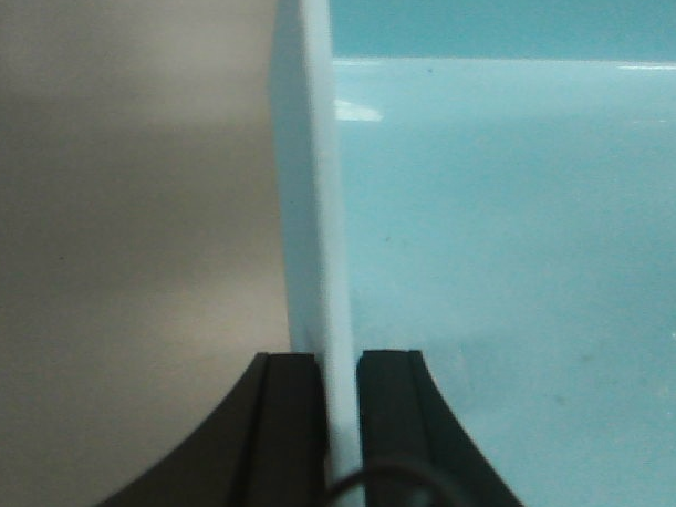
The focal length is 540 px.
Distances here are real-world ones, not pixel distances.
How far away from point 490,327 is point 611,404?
0.160 feet

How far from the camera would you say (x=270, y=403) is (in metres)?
0.092

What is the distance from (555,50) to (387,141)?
0.073 metres

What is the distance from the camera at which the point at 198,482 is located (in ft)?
0.234

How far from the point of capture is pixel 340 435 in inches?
3.44

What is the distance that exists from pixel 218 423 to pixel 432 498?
3.3 cm

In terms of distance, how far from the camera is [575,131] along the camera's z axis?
0.212m

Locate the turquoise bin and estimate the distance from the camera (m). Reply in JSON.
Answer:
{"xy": [508, 267], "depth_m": 0.197}

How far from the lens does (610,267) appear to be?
0.206 m

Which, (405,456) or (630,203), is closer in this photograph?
(405,456)

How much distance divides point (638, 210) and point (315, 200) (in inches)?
6.28

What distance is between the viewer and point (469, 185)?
0.659 ft

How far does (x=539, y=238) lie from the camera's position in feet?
0.661

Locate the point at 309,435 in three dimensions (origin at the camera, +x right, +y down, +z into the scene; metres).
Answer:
(-0.004, 0.028, 0.084)

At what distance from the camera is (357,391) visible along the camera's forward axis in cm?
9.2

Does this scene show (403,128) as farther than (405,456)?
Yes

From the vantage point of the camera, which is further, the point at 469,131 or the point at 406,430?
the point at 469,131

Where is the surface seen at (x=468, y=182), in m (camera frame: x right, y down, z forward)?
(0.048, -0.026, 0.201)
